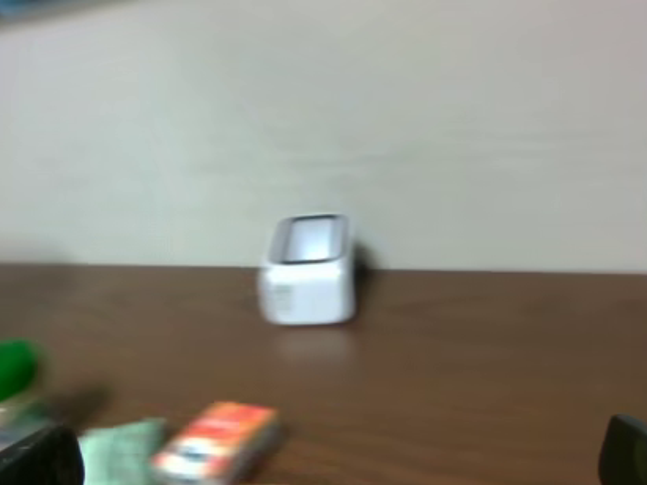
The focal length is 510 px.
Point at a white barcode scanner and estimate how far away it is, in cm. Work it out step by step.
Pixel: (306, 274)
Edges: (259, 271), (352, 268)
Size in pixels = sqrt((352 - 259)^2 + (271 - 268)^2) = 93 px
Physical size: about 9.5 cm
Distance from the camera = focal length * physical size / size in pixels = 510 * 9.5 / 93 = 52.1 cm
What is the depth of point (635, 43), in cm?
46.9
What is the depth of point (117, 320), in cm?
60.8
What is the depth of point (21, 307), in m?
0.683
